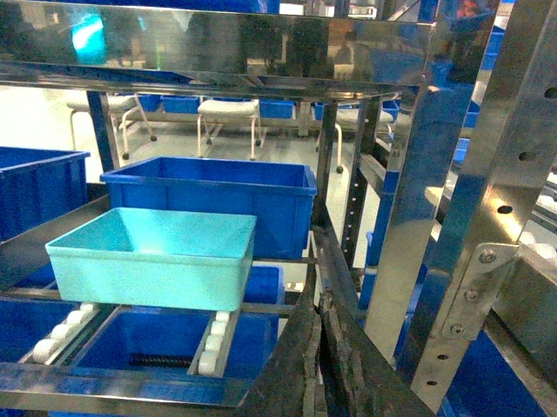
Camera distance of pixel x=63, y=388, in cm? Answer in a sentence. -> The distance between the lens and pixel x=63, y=388 is 42cm.
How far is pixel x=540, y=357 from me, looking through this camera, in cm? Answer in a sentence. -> Pixel x=540, y=357 appears at a camera distance of 30cm.
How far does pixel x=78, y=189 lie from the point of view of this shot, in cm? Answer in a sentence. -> Relative to the camera, pixel x=78, y=189 sits at a depth of 106cm.
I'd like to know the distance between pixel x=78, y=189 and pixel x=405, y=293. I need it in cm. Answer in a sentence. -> The distance from pixel x=78, y=189 to pixel x=405, y=293 is 104cm.
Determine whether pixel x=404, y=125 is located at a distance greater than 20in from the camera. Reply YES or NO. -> NO
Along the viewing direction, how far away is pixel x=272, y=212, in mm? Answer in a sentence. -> Relative to the camera, pixel x=272, y=212 sits at a depth of 782mm.
